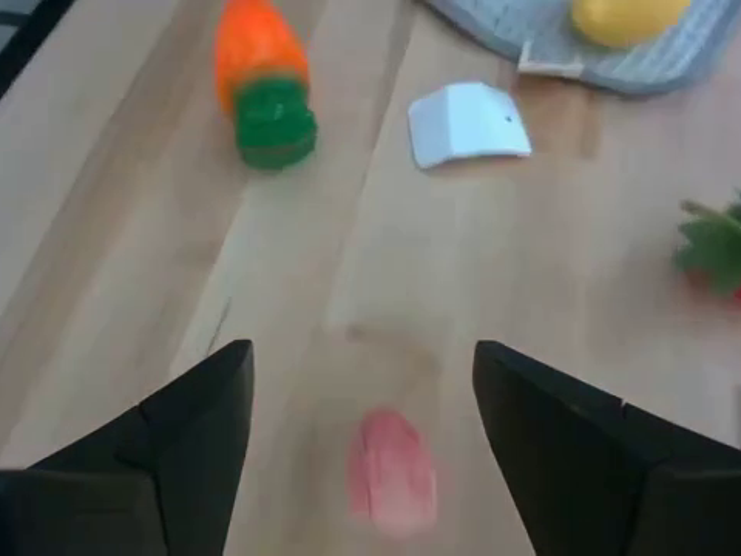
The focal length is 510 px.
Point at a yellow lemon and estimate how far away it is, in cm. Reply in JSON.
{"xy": [618, 23], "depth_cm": 19.7}
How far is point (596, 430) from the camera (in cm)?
6.9
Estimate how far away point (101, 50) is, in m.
0.255
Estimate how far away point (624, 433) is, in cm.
6.8
